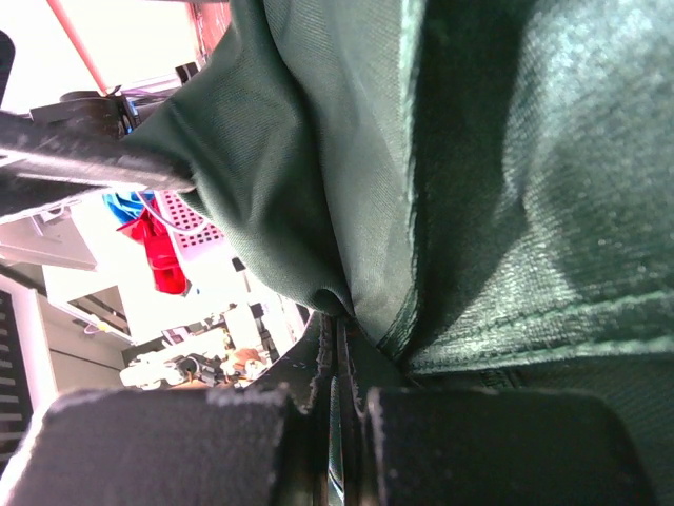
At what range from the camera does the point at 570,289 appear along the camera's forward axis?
0.056m

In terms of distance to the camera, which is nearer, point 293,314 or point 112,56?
point 112,56

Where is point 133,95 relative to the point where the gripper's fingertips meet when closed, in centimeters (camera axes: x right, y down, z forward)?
(-21.0, -18.4, 26.7)

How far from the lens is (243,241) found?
4.72 inches

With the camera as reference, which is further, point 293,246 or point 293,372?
point 293,246

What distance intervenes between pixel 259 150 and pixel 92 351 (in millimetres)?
5267

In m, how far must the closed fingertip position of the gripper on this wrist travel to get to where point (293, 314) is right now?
0.232

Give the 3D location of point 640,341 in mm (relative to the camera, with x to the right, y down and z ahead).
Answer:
(35, 10, 48)

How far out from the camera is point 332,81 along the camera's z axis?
0.308 ft

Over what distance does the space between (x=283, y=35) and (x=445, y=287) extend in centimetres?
7.6

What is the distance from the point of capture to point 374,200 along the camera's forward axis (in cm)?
9.2

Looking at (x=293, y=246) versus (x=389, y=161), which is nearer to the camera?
(x=389, y=161)

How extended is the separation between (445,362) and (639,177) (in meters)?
0.051

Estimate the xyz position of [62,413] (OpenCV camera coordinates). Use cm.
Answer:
(-2.2, 1.2, 3.2)

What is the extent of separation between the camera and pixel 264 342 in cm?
102.7

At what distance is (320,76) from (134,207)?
739 millimetres

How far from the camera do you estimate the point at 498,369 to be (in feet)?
0.239

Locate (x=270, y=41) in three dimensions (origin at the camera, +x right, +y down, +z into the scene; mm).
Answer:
(-19, -58, 110)

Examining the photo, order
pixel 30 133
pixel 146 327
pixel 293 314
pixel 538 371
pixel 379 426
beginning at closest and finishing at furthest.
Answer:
pixel 379 426, pixel 538 371, pixel 30 133, pixel 293 314, pixel 146 327

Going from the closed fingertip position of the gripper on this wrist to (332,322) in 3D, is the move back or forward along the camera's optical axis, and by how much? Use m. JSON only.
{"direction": "back", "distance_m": 0.025}

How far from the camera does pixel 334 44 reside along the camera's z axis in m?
0.085

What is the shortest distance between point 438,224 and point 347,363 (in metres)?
0.041

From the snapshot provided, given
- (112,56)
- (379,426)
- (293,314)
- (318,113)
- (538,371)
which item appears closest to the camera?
(379,426)

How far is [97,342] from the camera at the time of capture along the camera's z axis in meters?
4.535

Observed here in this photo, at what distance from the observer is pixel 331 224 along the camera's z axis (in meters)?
0.127

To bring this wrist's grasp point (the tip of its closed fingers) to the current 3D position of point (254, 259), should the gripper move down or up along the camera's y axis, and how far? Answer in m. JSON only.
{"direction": "up", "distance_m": 0.019}
